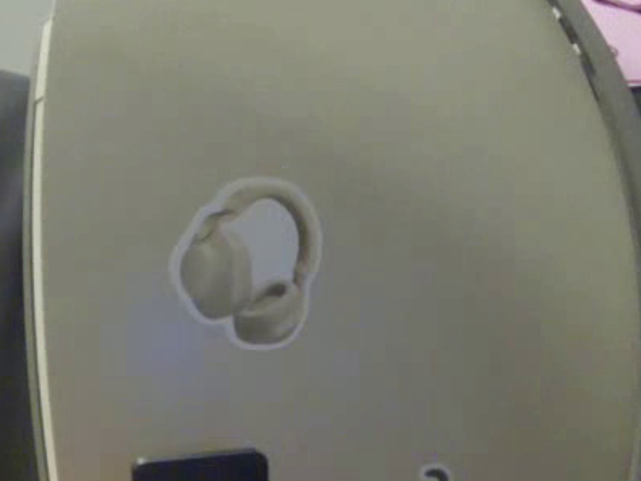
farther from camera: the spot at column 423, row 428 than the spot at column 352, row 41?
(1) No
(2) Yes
1

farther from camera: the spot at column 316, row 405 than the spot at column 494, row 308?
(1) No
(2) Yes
1

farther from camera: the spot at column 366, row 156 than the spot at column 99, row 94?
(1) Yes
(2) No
1

